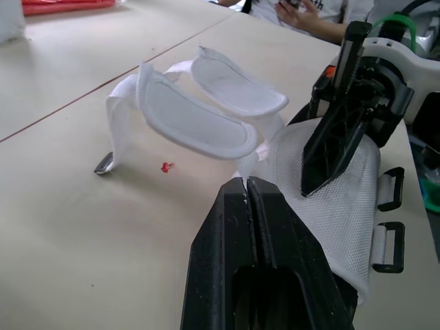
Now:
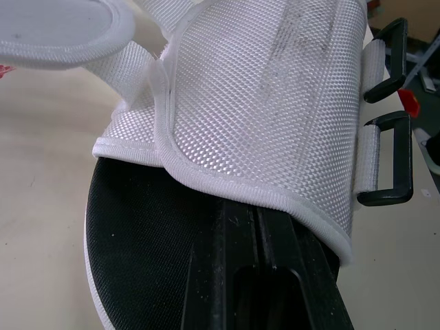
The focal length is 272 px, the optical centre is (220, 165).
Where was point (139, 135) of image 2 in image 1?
hidden
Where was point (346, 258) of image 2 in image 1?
on the gripper
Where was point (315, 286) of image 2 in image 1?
on the gripper
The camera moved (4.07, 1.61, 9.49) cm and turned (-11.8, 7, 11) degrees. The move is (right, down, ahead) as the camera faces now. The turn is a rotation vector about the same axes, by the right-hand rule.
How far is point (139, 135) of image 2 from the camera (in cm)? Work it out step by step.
Match in image 1: hidden, so can't triangulate
Depth ≈ 9.6 cm
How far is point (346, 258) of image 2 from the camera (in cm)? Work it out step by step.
Match in image 1: it moves with the camera, so can't triangulate
Depth ≈ 8.4 cm
